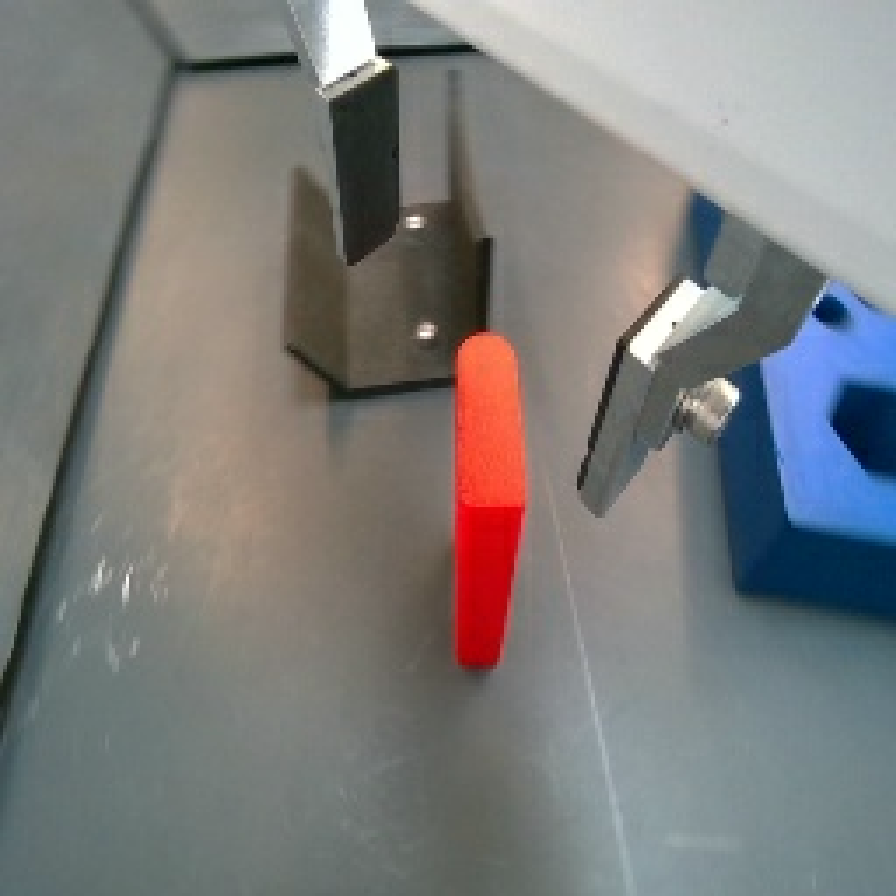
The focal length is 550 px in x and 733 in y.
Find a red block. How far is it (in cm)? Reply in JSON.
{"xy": [488, 498], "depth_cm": 15.9}
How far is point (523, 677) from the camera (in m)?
0.238
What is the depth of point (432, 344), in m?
0.315
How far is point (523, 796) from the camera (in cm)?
21.7
